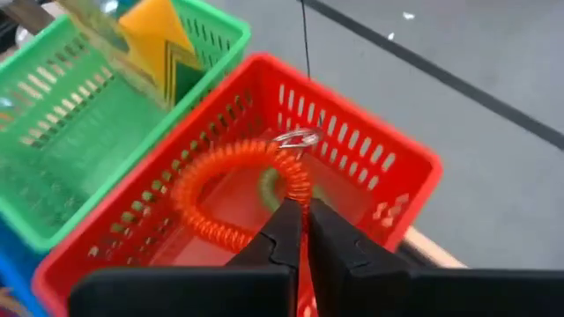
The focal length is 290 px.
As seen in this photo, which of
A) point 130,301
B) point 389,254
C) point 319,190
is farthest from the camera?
point 319,190

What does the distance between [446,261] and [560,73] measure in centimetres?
159.2

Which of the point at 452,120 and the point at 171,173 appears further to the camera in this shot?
the point at 452,120

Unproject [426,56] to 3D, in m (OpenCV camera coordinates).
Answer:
(0.717, -0.508, 1.384)

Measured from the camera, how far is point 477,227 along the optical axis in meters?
1.062

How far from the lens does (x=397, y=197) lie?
0.146 m

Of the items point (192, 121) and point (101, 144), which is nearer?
point (192, 121)

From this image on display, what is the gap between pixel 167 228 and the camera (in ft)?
0.560

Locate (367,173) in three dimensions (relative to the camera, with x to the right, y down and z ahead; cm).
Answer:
(5.0, 0.8, 16.3)

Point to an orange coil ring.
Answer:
[233,188]

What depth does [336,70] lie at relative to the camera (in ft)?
4.556

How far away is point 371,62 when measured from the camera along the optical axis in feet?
4.568

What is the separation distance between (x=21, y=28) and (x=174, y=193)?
0.464 m

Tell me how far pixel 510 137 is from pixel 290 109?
140.8 centimetres

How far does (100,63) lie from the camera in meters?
0.203

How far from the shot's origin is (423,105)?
1.281m

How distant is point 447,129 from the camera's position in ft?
4.023

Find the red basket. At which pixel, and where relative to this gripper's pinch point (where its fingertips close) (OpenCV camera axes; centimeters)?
(370,167), offset (4.0, -1.4, 4.8)

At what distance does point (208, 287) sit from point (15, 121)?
0.221 m
